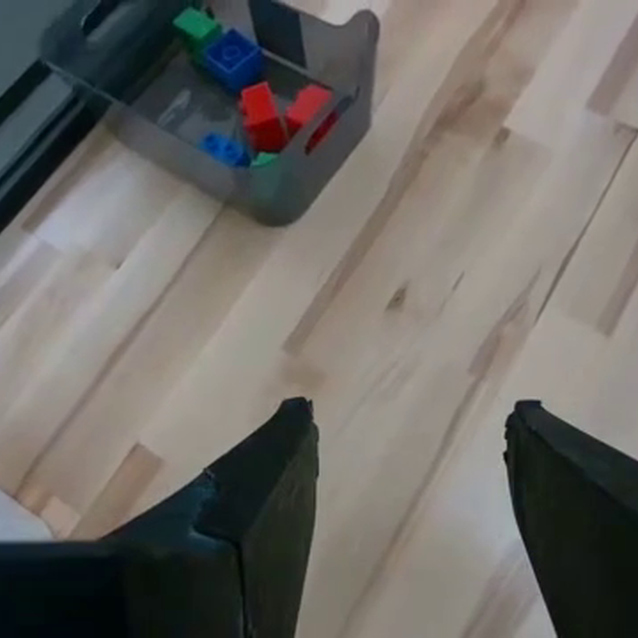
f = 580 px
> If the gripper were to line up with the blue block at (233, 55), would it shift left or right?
Measured against the claw, the blue block at (233, 55) lies left.
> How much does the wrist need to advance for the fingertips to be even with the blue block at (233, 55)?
Along the gripper's pointing direction, the blue block at (233, 55) lies ahead of the fingertips by 373 millimeters.
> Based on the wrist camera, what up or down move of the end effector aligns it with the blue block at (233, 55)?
In tool coordinates, the vertical delta from the gripper's pointing axis to the blue block at (233, 55) is 99 millimeters up.
